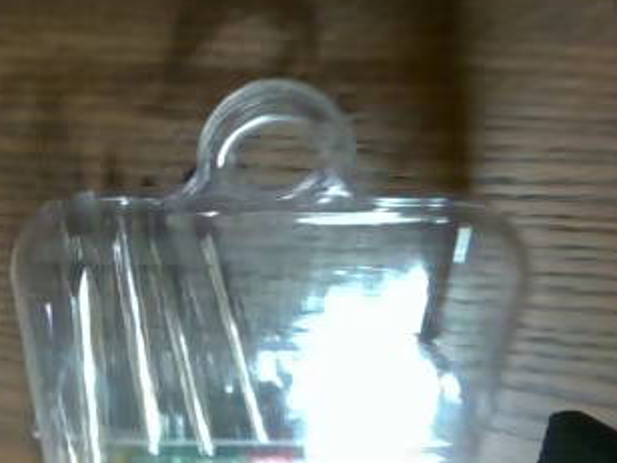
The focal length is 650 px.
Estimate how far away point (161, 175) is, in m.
0.10
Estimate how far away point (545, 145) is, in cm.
10.1
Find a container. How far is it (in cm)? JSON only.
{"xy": [265, 327], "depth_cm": 11.4}
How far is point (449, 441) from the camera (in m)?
0.13
